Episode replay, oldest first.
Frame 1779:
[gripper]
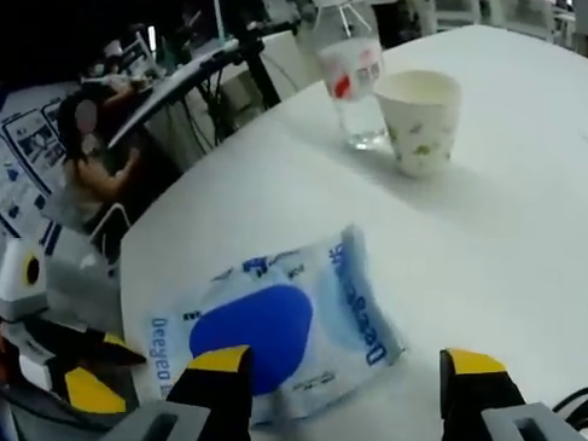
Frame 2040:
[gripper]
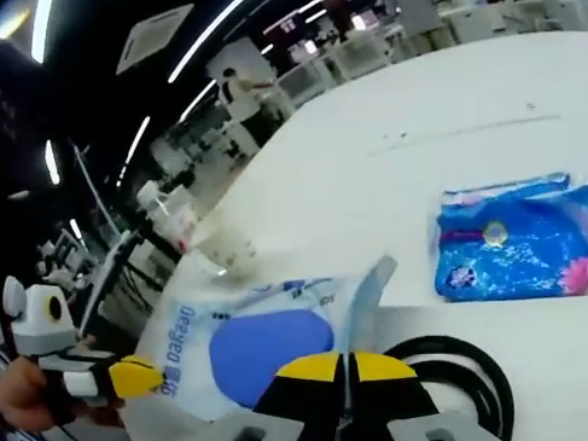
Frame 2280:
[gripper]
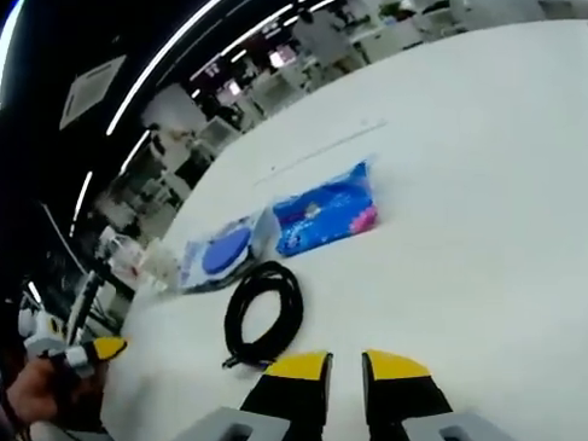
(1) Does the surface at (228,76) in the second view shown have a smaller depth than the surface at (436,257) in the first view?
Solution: No.
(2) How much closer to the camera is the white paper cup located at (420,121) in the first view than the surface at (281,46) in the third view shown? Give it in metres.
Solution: 2.573 m.
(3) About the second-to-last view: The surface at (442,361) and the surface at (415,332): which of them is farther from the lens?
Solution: The surface at (415,332).
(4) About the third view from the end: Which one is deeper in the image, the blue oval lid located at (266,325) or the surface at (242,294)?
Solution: The surface at (242,294).
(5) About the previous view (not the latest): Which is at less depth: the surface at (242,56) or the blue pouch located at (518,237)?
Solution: The blue pouch located at (518,237).
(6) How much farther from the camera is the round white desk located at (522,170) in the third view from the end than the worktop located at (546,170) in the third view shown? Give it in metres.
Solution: 0.022 m.
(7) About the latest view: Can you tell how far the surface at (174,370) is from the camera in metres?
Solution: 0.283 m.
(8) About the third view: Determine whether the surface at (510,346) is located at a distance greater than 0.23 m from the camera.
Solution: No.
